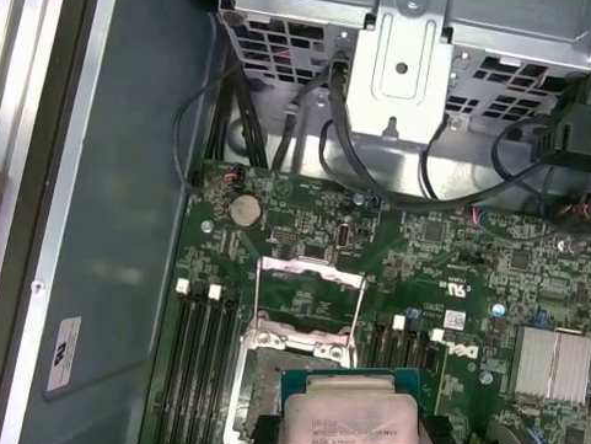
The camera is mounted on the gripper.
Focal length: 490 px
The distance between the lens and the grey heatsink located at 552,367 is 28.7 centimetres.
Measured from the camera, the farther of the surface at 193,149 and the surface at 367,391 is the surface at 193,149.
The distance from the camera to the surface at 205,67 is 32.6 centimetres.
